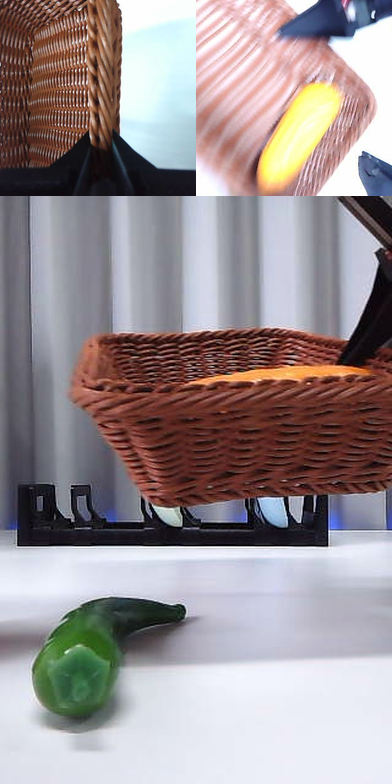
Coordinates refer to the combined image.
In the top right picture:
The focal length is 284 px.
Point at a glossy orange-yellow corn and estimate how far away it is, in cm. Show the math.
Position in the image: (300, 135)
Endpoints: (277, 125), (314, 149)
Apparent size = √((314 − 277)² + (149 − 125)²) = 44 px
Actual size ≈ 4.9 cm
Depth = focal length × actual size ÷ apparent size = 284 × 4.9 ÷ 44 = 31.6 cm
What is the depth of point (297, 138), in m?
0.31
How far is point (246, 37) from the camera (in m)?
0.36
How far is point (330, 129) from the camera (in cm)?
34.7
